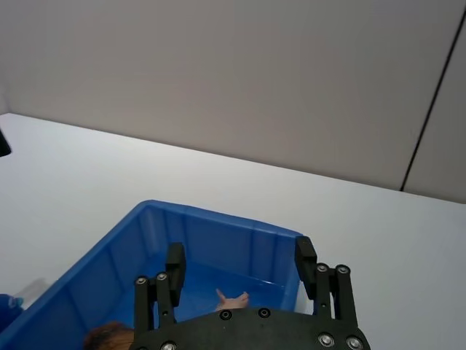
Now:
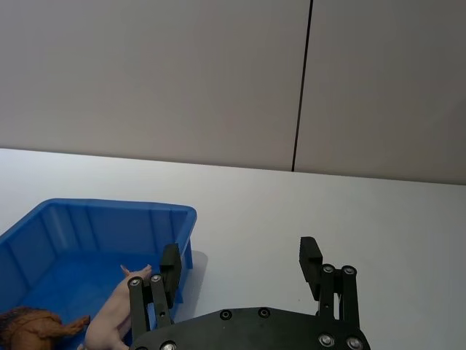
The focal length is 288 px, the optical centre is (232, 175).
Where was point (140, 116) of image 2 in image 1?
[233, 111]
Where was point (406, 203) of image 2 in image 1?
out of view
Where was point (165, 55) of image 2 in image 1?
[271, 48]
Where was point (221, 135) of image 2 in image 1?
[320, 141]
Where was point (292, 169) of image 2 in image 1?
[401, 188]
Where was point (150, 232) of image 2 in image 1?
[247, 252]
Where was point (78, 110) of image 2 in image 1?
[171, 100]
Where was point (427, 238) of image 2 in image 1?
out of view
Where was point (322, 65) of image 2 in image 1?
out of view
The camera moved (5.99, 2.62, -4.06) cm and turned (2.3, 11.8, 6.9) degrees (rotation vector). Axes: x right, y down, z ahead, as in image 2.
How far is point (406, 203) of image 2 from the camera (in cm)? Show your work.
Same point in image 1: out of view, so can't triangulate
Depth by eye ≈ 44.4 cm
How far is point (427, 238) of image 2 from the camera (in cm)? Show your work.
Same point in image 1: out of view, so can't triangulate
Depth by eye ≈ 37.7 cm
